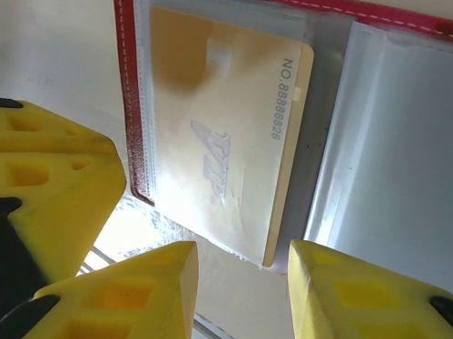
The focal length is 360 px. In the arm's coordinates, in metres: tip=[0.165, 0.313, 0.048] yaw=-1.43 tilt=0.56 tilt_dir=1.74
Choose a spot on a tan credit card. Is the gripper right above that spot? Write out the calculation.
Tan credit card: pixel (231, 82)
Going straight down, the gripper lands at: (285, 207)
Offset right in the picture ≈ -0.018 m
Offset up in the picture ≈ 0.039 m
Picture right, in the arm's axes = (cos(yaw), sin(yaw)) = (cos(-1.43), sin(-1.43)) = (0.140, -0.990)
Picture up, in the arm's axes = (-sin(yaw), cos(yaw)) = (0.990, 0.140)
Move = offset right * picture right + offset up * picture up = -0.018 * (0.140, -0.990) + 0.039 * (0.990, 0.140) = (0.036, 0.023) m
New position = tip + move = (0.165, 0.313) + (0.036, 0.023) = (0.201, 0.336) m
Distance to move = sqrt(0.036^2 + 0.023^2) = 0.043 m
Lined up (within 0.02 m)? 0.043 >= 0.02, so no
